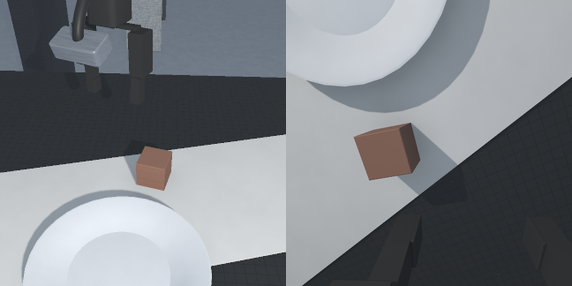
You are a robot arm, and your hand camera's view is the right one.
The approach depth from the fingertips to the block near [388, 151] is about 7.7 cm.
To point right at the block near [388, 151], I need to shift 7.7 cm left and 2.8 cm up.
